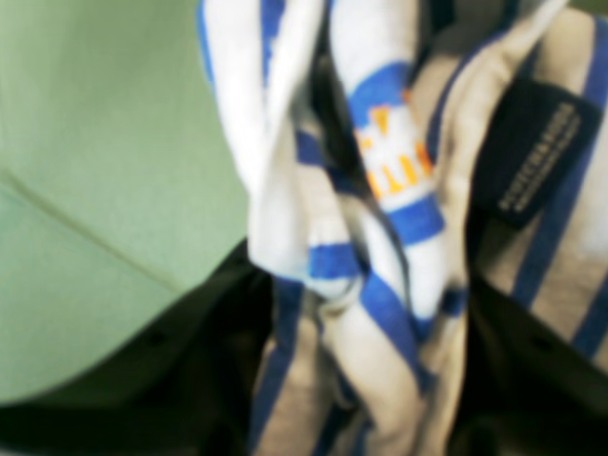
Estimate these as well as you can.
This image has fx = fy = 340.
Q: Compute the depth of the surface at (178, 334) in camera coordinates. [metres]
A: It's 0.069 metres away.
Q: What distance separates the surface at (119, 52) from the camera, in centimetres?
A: About 19.8 centimetres from the camera.
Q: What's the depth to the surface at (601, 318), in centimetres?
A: Approximately 9.5 centimetres.
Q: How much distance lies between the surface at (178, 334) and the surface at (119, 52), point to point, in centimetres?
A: Just about 18.8 centimetres.
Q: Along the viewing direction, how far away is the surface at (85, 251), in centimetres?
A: 21.8 centimetres, roughly.
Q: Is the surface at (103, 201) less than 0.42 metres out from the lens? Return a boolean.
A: true
